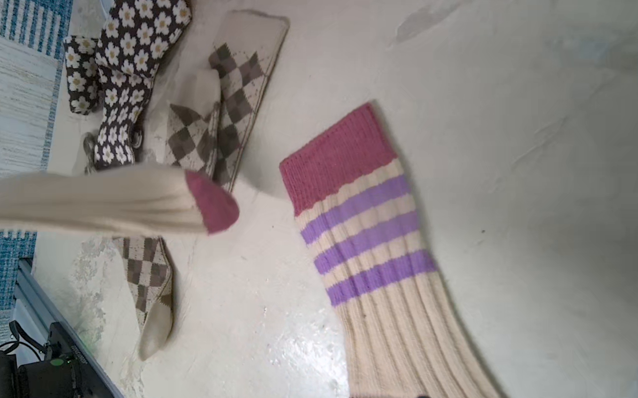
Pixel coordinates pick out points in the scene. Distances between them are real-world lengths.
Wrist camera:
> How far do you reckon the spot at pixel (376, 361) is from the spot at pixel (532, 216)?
10.9 centimetres
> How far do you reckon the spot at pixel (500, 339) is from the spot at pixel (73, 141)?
56.9 centimetres
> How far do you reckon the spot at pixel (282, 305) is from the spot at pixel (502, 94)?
17.7 centimetres
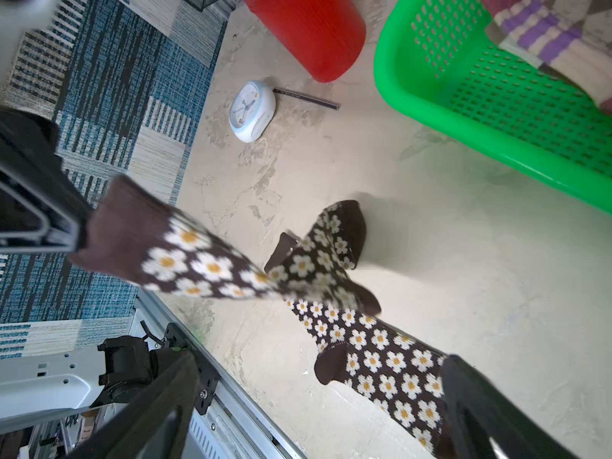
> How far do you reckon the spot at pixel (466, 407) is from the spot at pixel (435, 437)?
21.8 centimetres
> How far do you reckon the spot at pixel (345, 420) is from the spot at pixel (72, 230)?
31.6 centimetres
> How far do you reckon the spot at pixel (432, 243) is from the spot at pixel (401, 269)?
4.3 centimetres
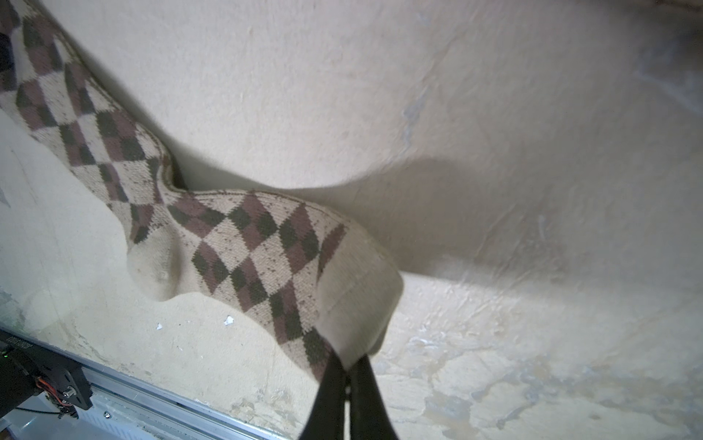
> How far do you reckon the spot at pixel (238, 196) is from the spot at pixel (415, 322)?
11.2 centimetres
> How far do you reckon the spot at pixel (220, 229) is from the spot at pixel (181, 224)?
2.8 centimetres
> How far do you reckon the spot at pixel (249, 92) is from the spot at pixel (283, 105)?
1.8 centimetres
